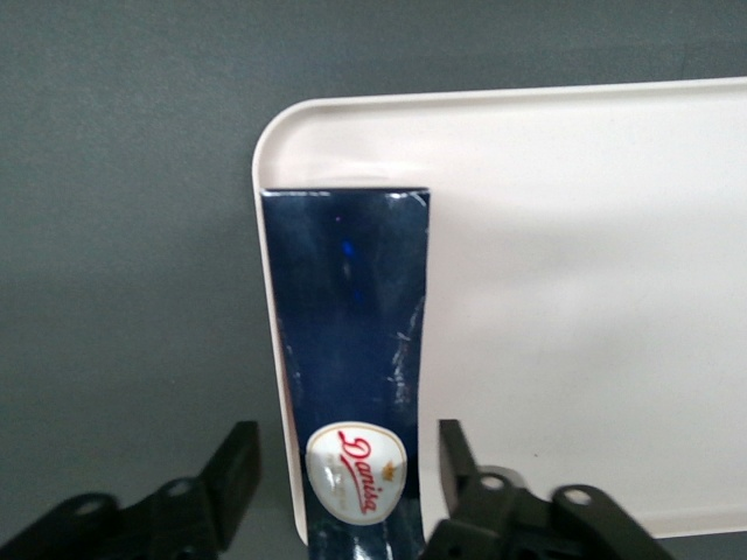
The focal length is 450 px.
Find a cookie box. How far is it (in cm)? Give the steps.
Position in the image: (346, 385)
Edges: (281, 373), (418, 373)
Apparent size = 418 - 281 = 137 px
Actual size: about 5.0 cm
Depth = focal length * actual size / apparent size = 450 * 5.0 / 137 = 16.4 cm
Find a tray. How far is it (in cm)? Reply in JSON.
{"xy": [583, 293], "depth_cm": 22.2}
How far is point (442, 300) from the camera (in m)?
0.216
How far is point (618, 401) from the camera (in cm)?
24.7
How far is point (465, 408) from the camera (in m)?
0.238
